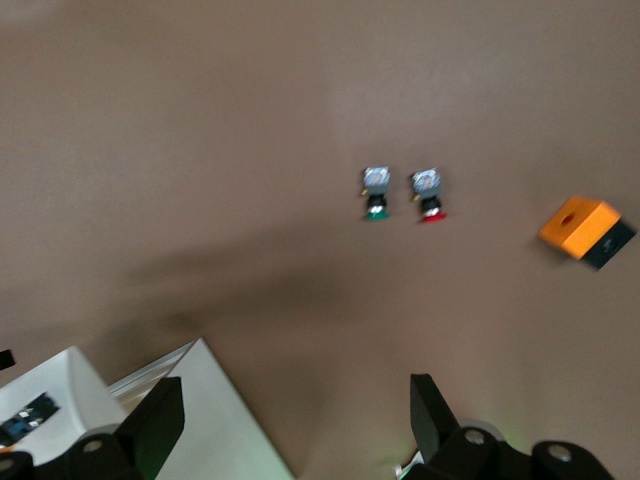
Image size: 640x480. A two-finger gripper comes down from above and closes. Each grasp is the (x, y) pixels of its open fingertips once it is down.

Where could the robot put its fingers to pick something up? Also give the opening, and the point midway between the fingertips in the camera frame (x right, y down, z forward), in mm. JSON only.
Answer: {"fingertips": [[358, 192], [393, 191]], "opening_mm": 54, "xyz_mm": [83, -76, 596]}

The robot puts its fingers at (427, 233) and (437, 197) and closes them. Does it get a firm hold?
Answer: No

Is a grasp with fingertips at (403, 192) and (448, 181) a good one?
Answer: Yes

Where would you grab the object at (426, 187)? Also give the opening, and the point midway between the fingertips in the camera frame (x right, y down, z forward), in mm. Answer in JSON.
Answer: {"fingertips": [[402, 198], [451, 196]], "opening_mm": 74, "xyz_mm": [159, -68, 591]}

